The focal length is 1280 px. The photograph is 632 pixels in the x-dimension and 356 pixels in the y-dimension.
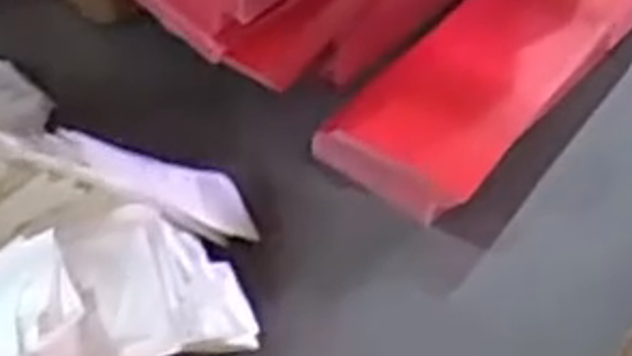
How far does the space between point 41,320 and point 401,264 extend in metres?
0.212

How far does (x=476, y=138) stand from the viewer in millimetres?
636

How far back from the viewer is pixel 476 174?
62.5 cm

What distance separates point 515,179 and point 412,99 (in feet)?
0.220

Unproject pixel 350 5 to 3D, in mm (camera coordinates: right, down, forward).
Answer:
(18, -90, 671)

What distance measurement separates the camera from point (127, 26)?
2.353 ft

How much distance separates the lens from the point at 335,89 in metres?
0.690

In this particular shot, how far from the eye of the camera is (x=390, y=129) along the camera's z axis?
2.098ft

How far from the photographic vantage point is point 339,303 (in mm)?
619

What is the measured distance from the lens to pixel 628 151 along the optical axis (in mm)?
661

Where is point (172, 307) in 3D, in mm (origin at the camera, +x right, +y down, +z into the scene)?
(-56, 51, 509)

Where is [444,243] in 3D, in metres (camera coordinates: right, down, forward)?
(0.063, 0.032, 0.622)

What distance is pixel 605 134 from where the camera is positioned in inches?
26.50

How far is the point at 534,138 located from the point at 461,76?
5.1 centimetres

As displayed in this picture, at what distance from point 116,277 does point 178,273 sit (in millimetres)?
25

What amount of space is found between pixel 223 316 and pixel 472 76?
0.655 feet

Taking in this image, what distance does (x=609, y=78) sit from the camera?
0.715 m

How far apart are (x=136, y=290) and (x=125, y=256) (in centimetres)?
1.6
